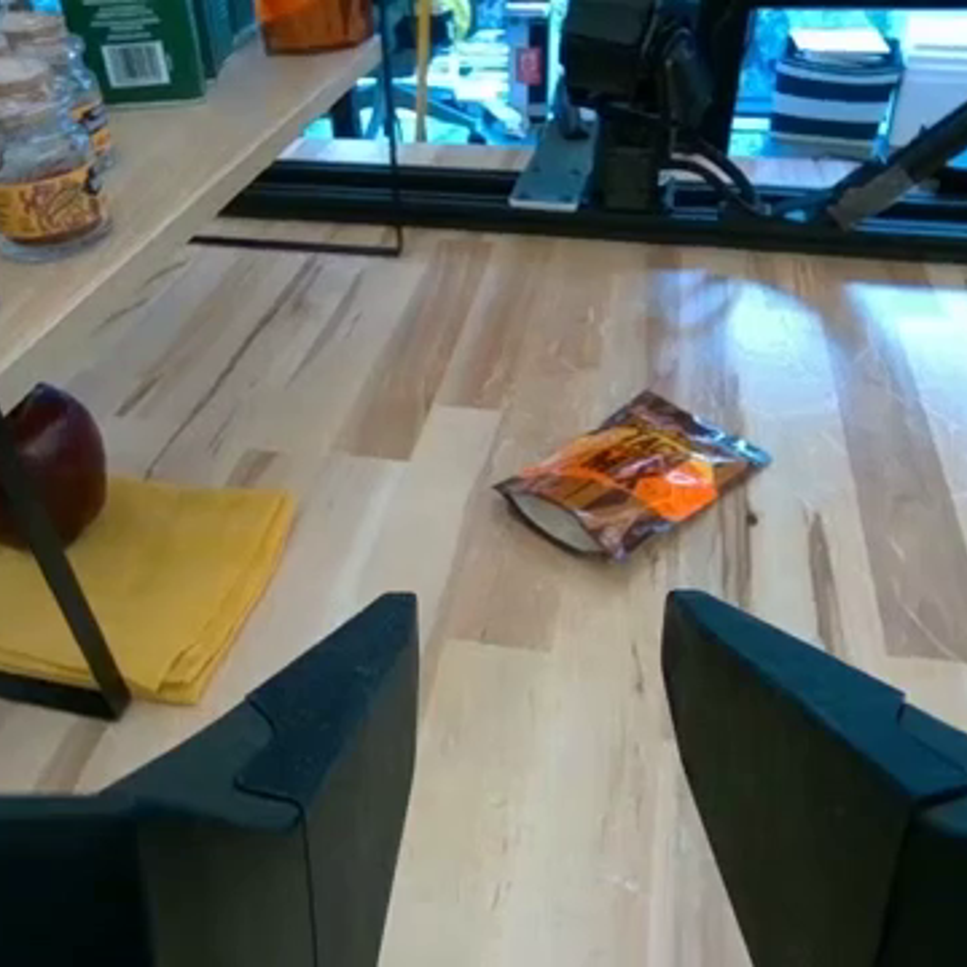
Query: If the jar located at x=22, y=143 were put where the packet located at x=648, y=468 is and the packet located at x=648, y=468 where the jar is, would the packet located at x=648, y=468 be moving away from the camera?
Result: No.
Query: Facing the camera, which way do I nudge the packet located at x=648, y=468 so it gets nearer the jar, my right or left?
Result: Right.
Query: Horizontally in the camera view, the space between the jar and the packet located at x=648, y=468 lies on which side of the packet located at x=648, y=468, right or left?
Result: Left.
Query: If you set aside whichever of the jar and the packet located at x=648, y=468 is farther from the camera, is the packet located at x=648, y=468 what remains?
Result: No.
